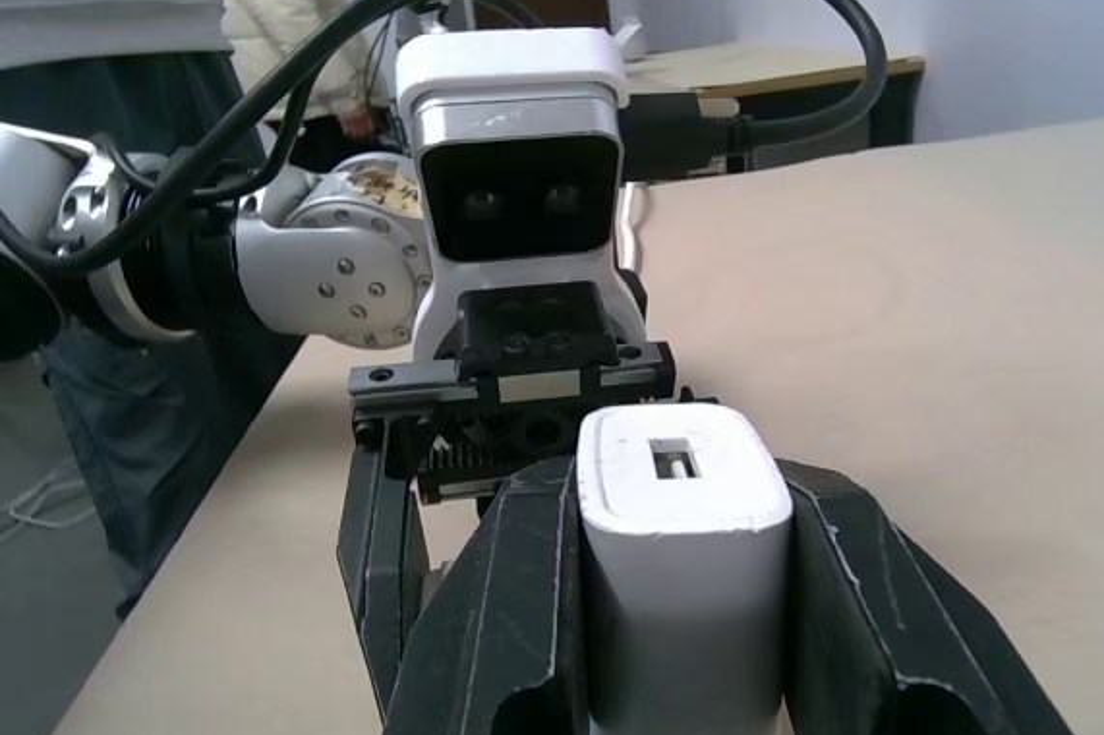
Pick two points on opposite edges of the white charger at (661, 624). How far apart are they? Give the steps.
True span ≈ 1.9 cm
Edge pixels: (595, 627), (780, 621)
Apparent span = √((780 − 595)² + (627 − 621)²) = 185 px
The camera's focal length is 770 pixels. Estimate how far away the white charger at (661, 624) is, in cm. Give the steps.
Depth = focal length × true span ÷ apparent span = 770 × 1.9 ÷ 185 = 7.9 cm
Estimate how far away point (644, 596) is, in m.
0.075
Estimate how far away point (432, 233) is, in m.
0.164
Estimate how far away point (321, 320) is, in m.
0.273
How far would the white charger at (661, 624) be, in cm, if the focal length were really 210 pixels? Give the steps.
Depth = focal length × true span ÷ apparent span = 210 × 1.9 ÷ 185 = 2.2 cm
